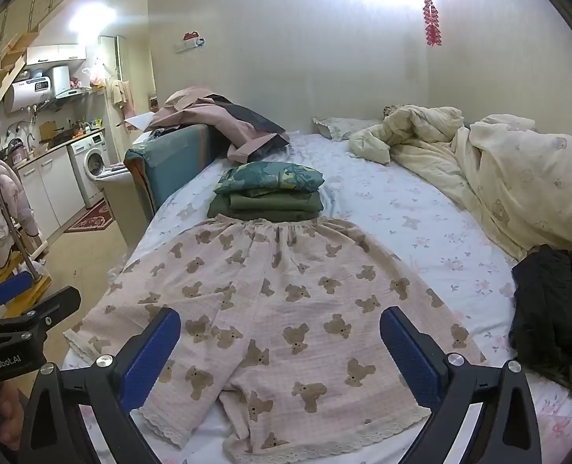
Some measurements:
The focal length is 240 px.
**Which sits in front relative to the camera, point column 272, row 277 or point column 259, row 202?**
point column 272, row 277

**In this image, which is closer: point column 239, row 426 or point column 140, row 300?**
point column 239, row 426

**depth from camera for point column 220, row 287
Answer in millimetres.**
about 408 mm

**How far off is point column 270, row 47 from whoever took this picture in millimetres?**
about 1324 mm

